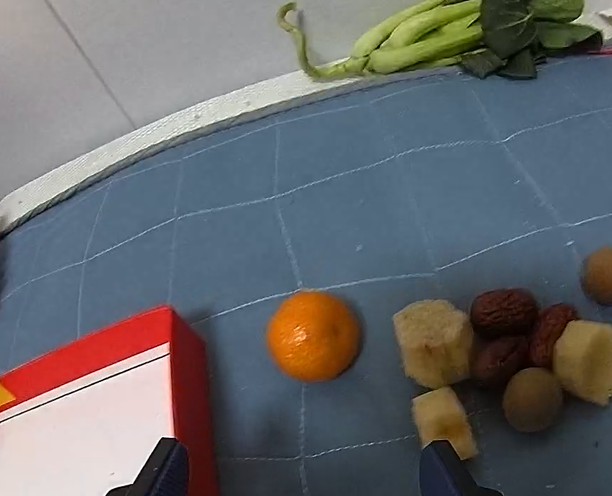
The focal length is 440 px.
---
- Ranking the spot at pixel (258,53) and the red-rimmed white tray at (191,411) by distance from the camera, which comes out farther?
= spot at pixel (258,53)
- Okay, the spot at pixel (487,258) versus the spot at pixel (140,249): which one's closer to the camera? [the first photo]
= spot at pixel (487,258)
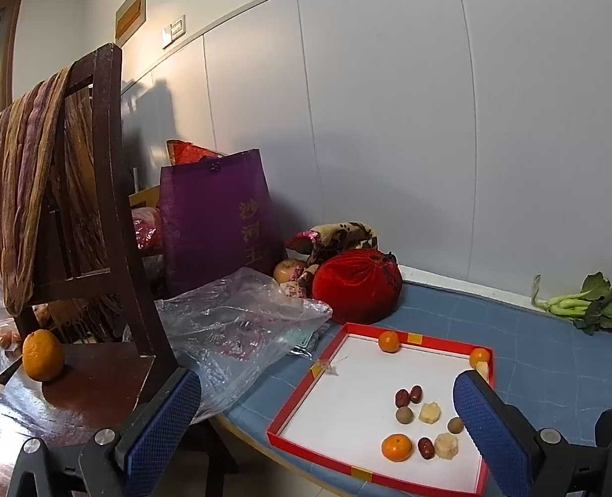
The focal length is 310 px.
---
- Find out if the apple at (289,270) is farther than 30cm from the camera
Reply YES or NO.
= YES.
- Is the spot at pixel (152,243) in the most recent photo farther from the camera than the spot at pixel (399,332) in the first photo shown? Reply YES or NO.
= YES.
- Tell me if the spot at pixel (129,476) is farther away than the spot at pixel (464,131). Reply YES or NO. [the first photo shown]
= NO.
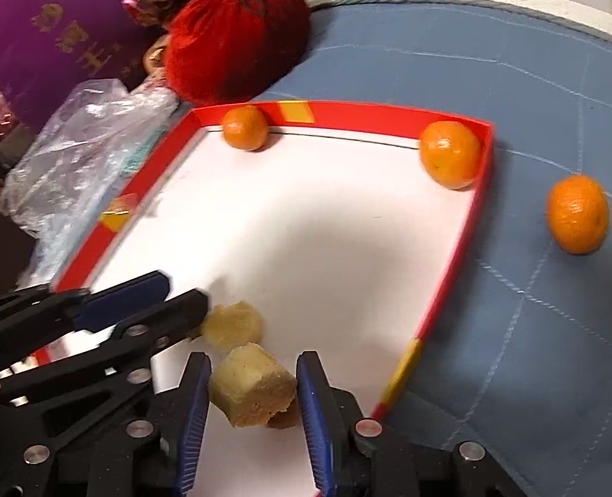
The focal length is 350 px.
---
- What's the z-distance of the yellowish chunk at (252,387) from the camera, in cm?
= 10.0
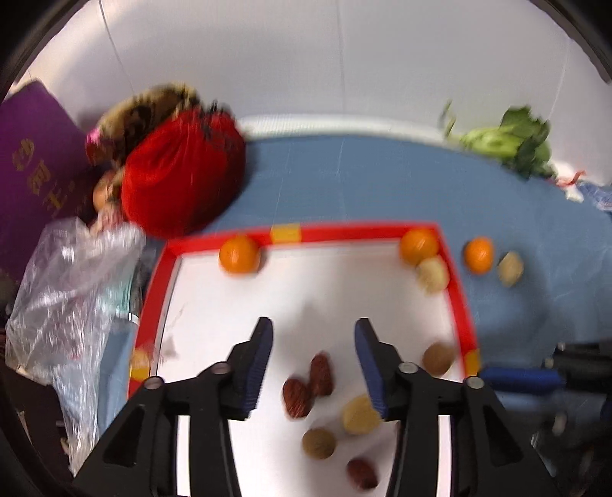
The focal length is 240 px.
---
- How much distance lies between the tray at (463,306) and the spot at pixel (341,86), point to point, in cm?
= 33.0
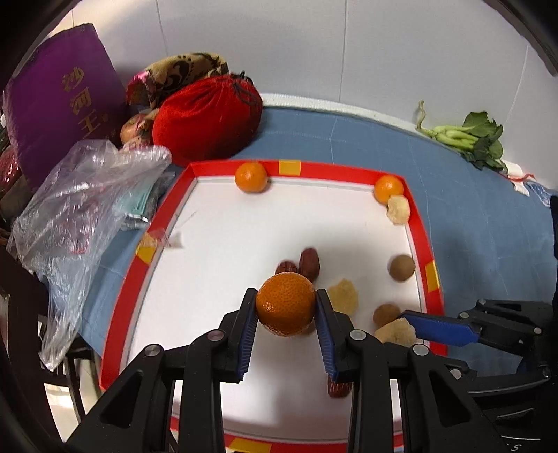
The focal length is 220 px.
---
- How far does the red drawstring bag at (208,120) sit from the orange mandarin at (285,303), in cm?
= 24.4
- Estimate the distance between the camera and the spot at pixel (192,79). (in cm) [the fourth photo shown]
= 26.3
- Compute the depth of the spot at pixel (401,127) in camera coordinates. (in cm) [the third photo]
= 19.2
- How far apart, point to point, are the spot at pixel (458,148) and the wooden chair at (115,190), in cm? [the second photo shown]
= 60.2
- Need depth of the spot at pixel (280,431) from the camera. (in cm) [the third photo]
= 14.1
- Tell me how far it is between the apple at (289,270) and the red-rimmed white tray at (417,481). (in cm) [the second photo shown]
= 49.8
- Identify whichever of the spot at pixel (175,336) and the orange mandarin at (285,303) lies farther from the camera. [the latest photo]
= spot at pixel (175,336)
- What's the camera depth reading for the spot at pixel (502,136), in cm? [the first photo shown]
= 22.2
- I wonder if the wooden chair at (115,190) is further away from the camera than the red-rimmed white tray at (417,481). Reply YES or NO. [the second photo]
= YES.
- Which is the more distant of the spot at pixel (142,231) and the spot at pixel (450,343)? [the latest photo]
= spot at pixel (142,231)
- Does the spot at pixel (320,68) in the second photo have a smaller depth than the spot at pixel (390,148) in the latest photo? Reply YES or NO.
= NO.
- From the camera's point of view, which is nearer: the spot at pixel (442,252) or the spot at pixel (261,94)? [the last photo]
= spot at pixel (442,252)
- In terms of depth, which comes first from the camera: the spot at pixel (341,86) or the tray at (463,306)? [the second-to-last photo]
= tray at (463,306)
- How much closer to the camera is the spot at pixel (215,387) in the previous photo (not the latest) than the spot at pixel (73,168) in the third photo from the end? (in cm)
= 26.8
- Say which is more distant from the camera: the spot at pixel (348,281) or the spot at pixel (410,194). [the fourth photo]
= spot at pixel (410,194)
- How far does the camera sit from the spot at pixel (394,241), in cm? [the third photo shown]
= 17.0
